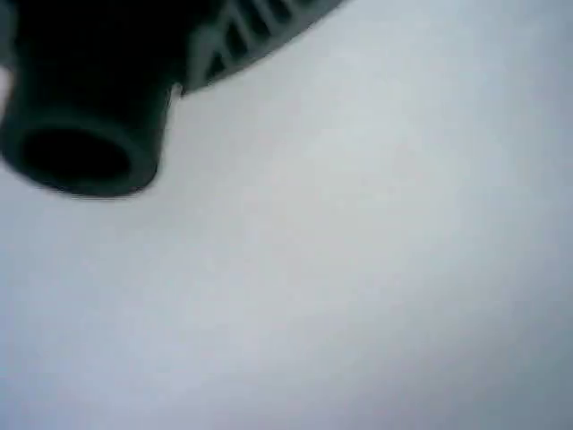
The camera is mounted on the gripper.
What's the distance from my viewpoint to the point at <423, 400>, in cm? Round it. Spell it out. twenty-one centimetres
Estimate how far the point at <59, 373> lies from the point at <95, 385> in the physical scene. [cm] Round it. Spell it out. two centimetres
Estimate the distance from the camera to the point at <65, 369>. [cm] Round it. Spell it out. twenty-one centimetres
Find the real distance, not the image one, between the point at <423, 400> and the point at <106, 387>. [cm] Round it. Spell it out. sixteen centimetres
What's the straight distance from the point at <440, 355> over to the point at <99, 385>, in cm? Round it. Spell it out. eighteen centimetres
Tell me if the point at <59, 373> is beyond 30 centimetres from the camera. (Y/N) N
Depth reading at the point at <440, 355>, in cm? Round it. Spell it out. twenty-three centimetres
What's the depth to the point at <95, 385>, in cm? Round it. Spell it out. twenty-one centimetres
